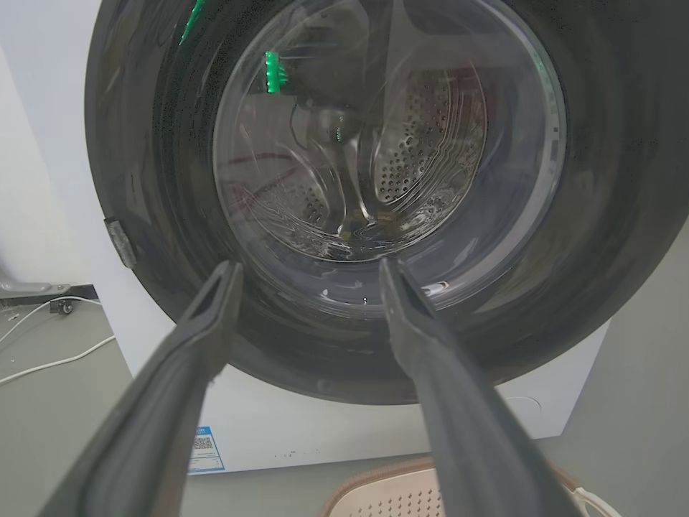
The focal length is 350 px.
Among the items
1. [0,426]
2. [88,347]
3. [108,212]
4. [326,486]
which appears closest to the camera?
[108,212]

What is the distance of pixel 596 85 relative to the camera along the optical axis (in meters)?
0.265

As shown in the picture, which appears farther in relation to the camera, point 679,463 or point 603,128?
point 679,463

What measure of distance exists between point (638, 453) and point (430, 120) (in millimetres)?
641

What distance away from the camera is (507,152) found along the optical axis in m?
0.368

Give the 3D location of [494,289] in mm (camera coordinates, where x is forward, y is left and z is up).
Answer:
(371, -151, -31)

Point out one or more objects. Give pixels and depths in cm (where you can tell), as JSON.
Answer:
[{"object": "bulging clear glass bowl window", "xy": [327, 216]}, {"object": "perforated steel drum", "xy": [421, 136], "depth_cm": 37.8}, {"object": "washing machine door", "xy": [615, 216], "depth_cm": 30.4}]

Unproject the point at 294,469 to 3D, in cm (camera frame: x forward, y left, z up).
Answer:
(57.7, 8.2, -34.4)

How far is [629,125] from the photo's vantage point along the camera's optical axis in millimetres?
271

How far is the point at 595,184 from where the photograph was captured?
30.1 cm

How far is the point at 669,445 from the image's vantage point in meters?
0.597

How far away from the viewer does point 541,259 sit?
345 millimetres

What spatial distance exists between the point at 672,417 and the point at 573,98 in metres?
0.677

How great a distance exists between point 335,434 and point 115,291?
0.361 meters

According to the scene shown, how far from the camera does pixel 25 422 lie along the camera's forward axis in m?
0.667

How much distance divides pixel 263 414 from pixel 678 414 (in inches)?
28.57

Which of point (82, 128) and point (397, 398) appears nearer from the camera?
point (82, 128)

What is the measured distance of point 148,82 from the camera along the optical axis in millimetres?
249
